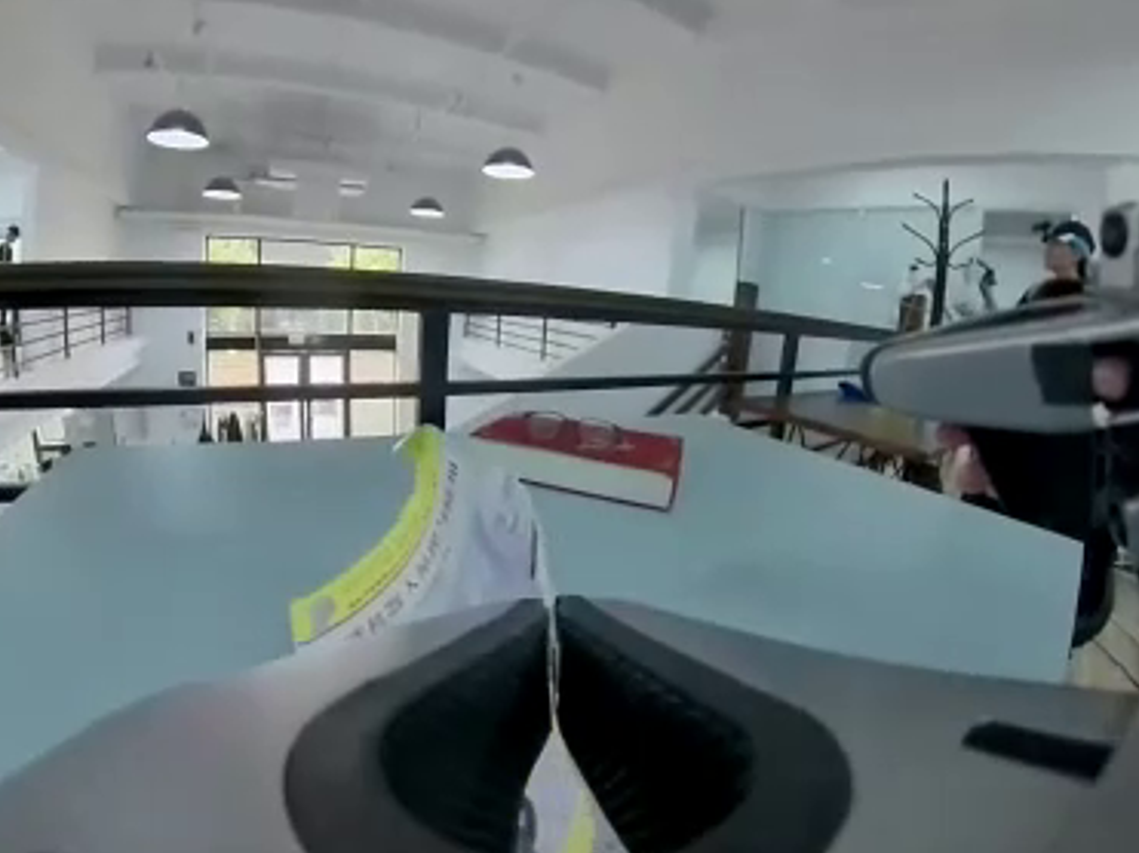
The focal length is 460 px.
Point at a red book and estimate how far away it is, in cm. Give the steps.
Pixel: (633, 470)
Edges: (481, 441), (678, 474)
Span in pixels = sqrt((678 - 481)^2 + (474 - 441)^2) = 200 px
Physical span: about 25.9 cm
Depth = focal length * physical span / span in pixels = 460 * 25.9 / 200 = 59.6 cm
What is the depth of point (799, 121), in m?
3.21
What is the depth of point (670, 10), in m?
3.39
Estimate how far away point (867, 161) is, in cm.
281.4
